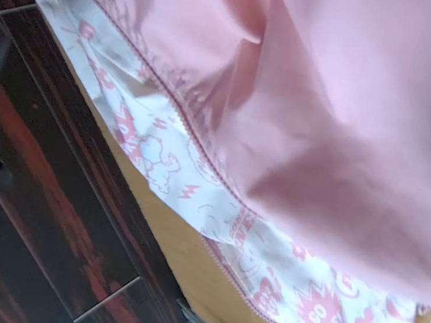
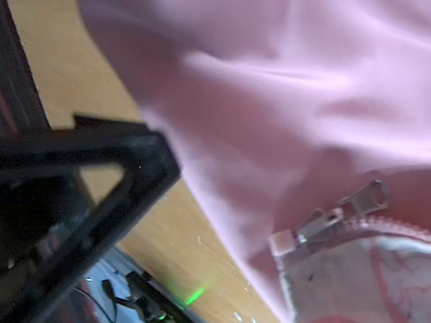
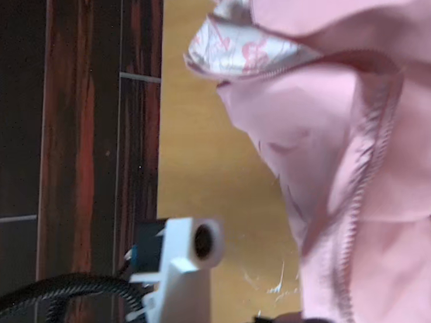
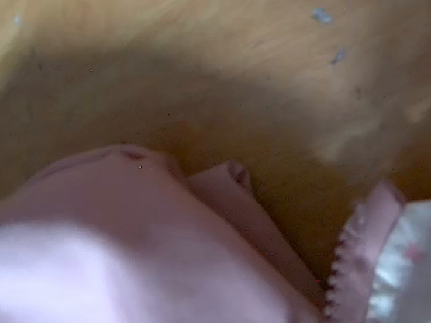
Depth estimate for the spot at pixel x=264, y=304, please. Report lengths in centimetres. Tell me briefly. Approximately 10.2 cm.
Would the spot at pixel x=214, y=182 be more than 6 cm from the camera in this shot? yes
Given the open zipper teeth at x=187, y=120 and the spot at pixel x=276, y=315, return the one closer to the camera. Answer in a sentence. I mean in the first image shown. The open zipper teeth at x=187, y=120 is closer.
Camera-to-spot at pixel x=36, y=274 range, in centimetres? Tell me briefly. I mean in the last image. Approximately 11.9 cm.
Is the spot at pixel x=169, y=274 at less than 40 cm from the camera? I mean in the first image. no
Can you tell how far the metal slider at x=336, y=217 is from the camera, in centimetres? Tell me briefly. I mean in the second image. Somewhere near 13.8 cm.
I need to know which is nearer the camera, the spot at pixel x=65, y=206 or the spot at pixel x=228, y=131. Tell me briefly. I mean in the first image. Closer: the spot at pixel x=228, y=131
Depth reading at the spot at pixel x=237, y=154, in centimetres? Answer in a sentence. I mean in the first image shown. It's 16.8 cm away.
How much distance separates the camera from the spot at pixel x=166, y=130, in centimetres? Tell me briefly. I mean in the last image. Estimated at 15.2 cm.
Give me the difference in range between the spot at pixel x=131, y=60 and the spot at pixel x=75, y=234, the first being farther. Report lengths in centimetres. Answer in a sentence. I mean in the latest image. Depth difference is 3.7 cm.
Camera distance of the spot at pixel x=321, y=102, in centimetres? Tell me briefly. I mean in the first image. Looks like 13.2 cm.
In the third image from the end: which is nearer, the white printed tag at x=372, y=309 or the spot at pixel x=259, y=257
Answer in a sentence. It looks like the white printed tag at x=372, y=309 is nearer.
